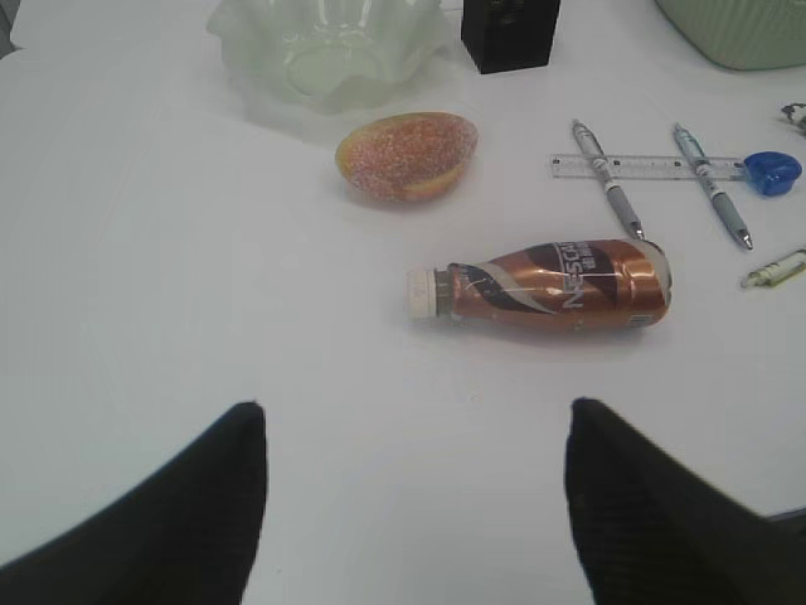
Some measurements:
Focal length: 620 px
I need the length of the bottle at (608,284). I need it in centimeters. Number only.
16.3

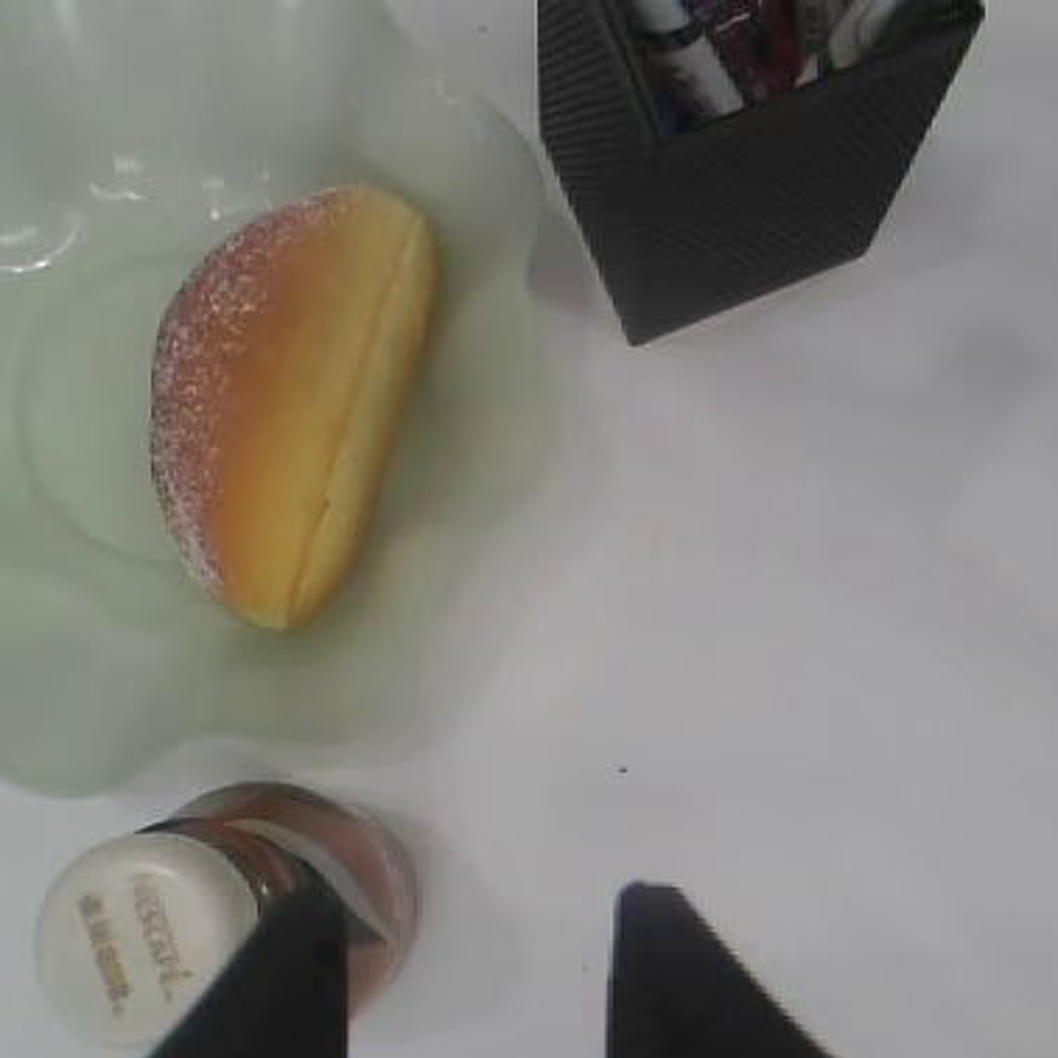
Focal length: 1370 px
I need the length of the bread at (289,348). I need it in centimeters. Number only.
10.6

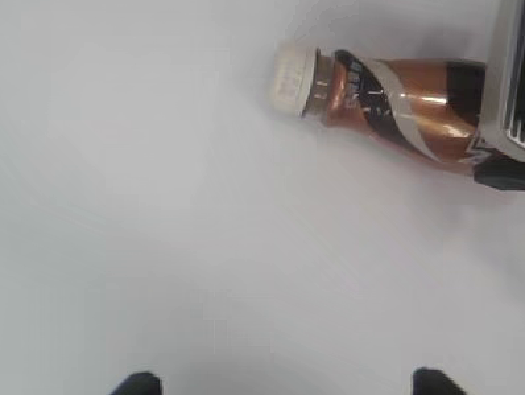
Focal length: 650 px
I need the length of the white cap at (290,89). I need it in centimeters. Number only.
3.1

